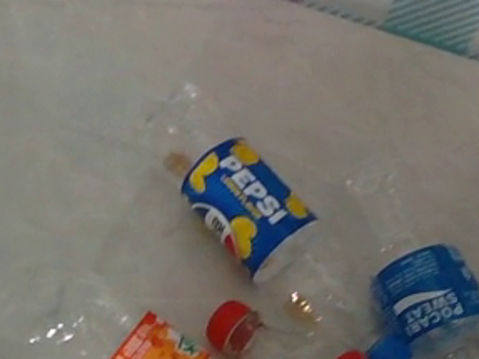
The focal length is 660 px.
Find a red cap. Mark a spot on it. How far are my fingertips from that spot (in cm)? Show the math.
Where the fingertips would meet: pixel (259, 338), depth ≈ 9.3 cm
Red cap: pixel (232, 323), depth ≈ 38.1 cm
Forward = object depth − fingertip depth = 38.1 − 9.3 = 28.8 cm
Right of the fingertips ≈ -1.3 cm
Down from the fingertips ≈ 10.0 cm
Distance = √(forward² + right² + down²) = √(28.8² + (-1.3)² + 10.0²) = 30.5 cm
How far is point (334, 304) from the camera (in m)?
0.388
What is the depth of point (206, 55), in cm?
56.7
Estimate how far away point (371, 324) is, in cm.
38.7
